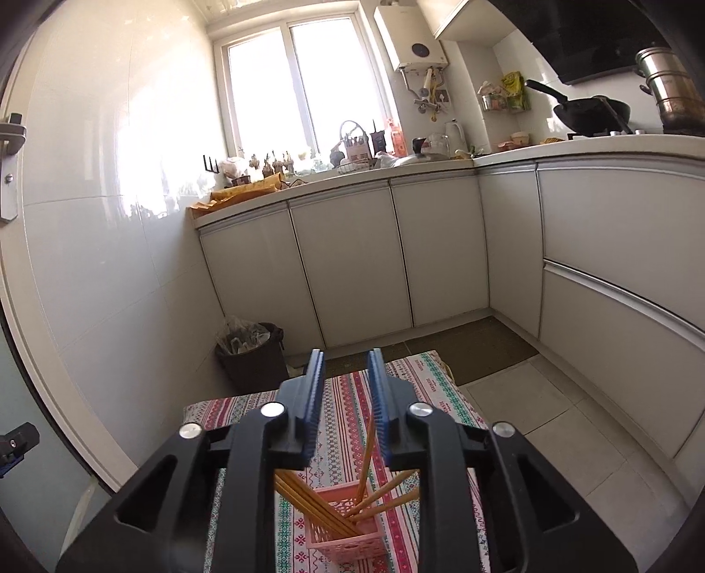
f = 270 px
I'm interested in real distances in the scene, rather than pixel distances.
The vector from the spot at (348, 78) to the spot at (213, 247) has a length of 1411 mm.
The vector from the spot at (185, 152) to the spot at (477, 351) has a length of 1535 mm.
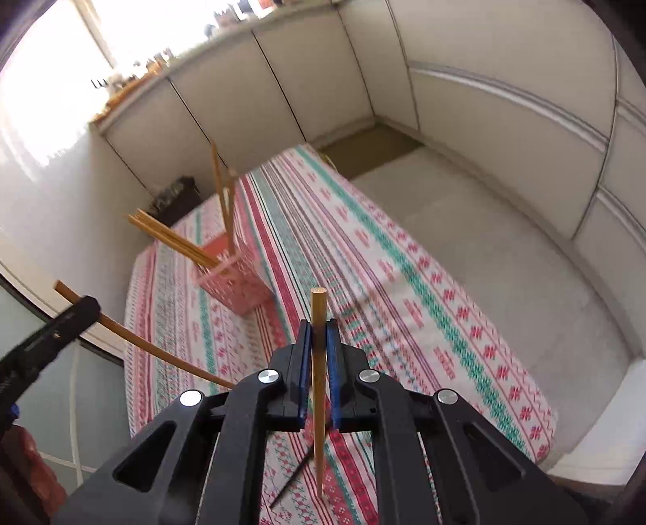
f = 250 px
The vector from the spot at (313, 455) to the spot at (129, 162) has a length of 1294 mm.
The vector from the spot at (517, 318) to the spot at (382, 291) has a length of 458 mm.
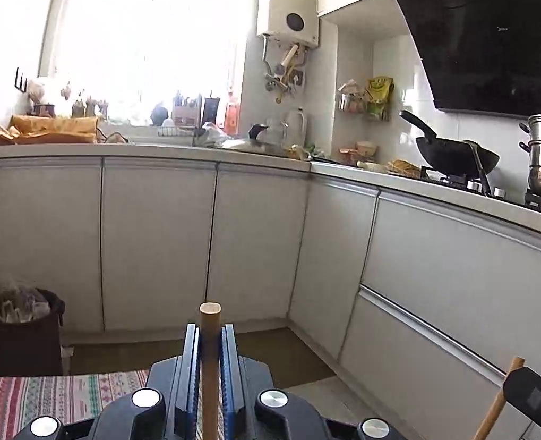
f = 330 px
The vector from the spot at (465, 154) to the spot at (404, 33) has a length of 941 mm.
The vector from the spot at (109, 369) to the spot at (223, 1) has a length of 2023 mm.
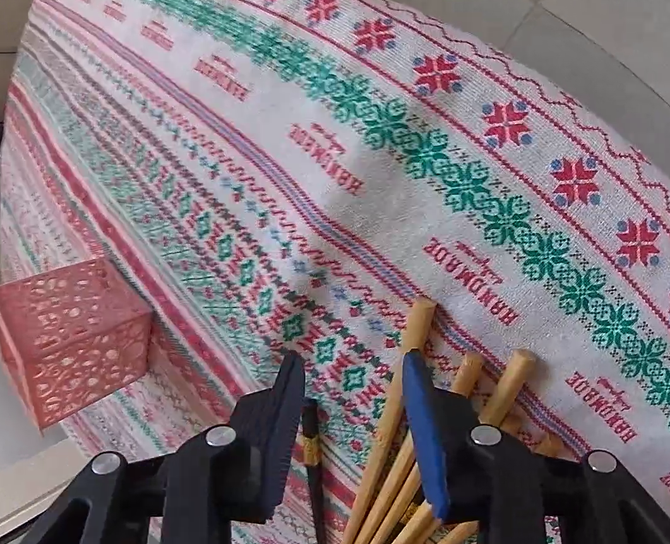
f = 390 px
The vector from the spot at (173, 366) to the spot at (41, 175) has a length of 233 mm.
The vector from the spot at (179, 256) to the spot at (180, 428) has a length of 127 mm.
